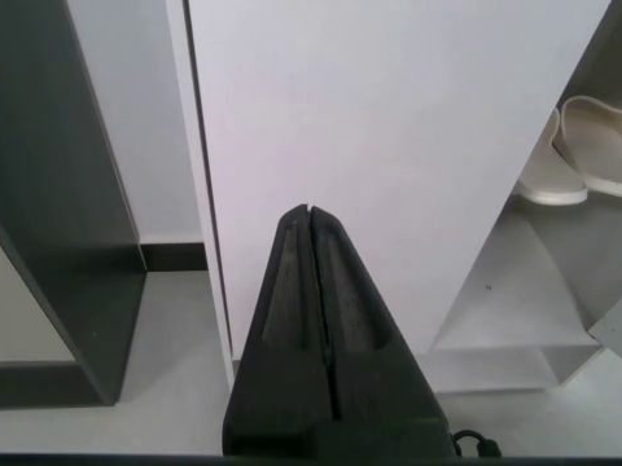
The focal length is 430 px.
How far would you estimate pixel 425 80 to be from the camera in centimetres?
29.0

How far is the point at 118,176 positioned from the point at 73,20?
0.230 metres

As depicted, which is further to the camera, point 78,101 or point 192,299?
point 192,299

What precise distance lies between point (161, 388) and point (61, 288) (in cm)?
25.7

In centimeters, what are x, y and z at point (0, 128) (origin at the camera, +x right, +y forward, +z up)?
(-27.0, 34.5, 9.1)

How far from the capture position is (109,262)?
0.596 metres

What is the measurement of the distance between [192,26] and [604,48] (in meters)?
0.568

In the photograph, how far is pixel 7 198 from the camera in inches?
13.90

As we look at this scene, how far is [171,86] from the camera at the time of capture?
0.556 m

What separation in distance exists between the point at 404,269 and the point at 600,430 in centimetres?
48.0

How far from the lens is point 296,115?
297 millimetres

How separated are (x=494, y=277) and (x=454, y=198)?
33.0 cm

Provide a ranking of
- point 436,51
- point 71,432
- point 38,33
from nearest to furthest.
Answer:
point 436,51
point 38,33
point 71,432

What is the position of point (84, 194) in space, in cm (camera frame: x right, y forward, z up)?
(-28.9, 51.6, 4.9)

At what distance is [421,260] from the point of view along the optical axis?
42.1cm

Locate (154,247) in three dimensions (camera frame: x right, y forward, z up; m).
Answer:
(-0.285, 0.748, -0.027)

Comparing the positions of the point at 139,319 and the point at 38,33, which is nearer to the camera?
the point at 38,33

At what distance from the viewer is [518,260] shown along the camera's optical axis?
0.671 m

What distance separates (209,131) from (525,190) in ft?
1.063

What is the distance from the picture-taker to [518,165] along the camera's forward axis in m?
0.347

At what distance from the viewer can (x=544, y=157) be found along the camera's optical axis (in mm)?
480

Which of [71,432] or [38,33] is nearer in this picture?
[38,33]

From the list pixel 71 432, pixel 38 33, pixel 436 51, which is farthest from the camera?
pixel 71 432
